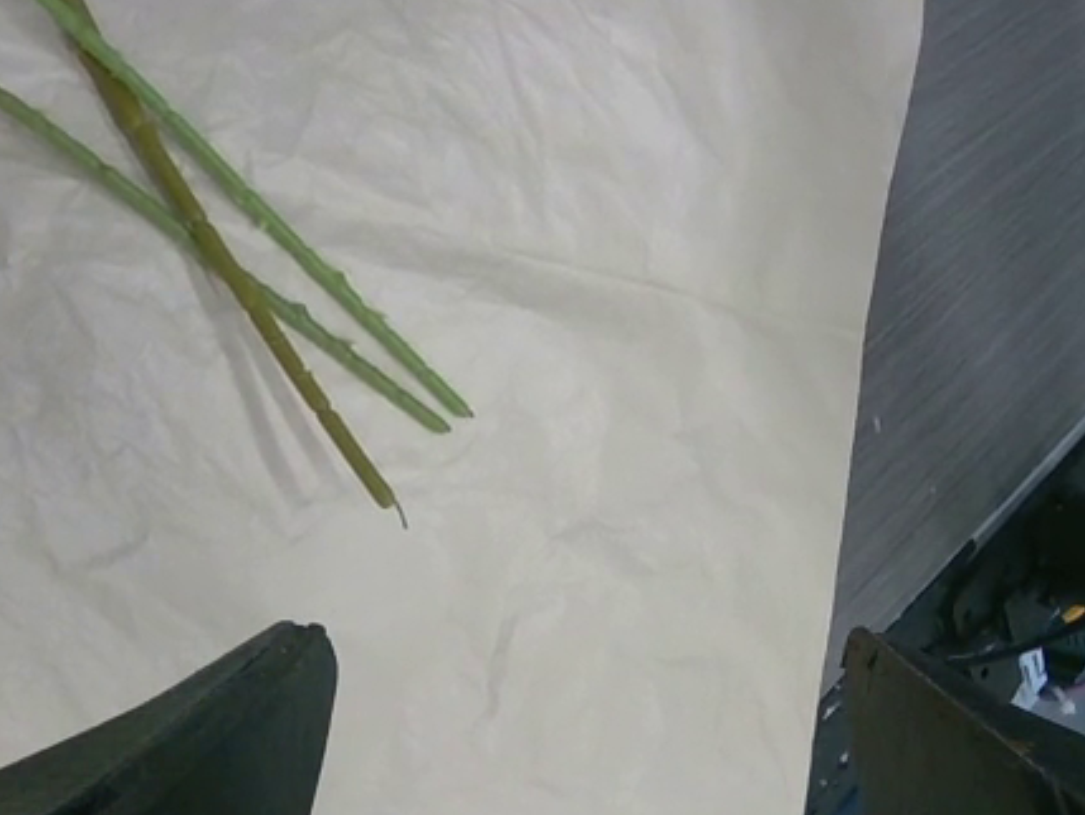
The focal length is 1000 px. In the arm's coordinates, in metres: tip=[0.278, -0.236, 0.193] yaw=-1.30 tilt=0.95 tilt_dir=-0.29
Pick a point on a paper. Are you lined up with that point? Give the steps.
Paper: pixel (585, 140)
Where the gripper would land if it went straight down: (232, 526)
Offset right in the picture ≈ 0.126 m
Offset up in the picture ≈ 0.127 m
Picture right, in the arm's axes = (cos(yaw), sin(yaw)) = (cos(-1.30), sin(-1.30)) = (0.267, -0.964)
Picture up, in the arm's axes = (-sin(yaw), cos(yaw)) = (0.964, 0.267)
Move = offset right * picture right + offset up * picture up = 0.126 * (0.267, -0.964) + 0.127 * (0.964, 0.267) = (0.156, -0.088) m
Goal = tip + move = (0.278, -0.236) + (0.156, -0.088) = (0.434, -0.324) m
Distance to move = sqrt(0.156^2 + (-0.088)^2) = 0.179 m
Lined up (within 0.02 m)? 0.179 >= 0.02, so no
